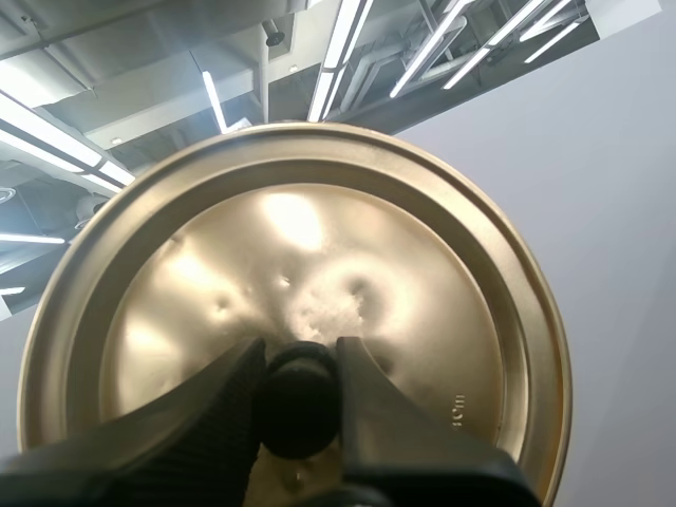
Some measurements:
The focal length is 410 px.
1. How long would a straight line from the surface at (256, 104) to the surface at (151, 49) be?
159.4 centimetres.
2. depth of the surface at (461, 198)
15.4 centimetres.
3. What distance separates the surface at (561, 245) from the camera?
50.8 centimetres.
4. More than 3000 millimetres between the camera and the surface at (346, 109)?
Yes.
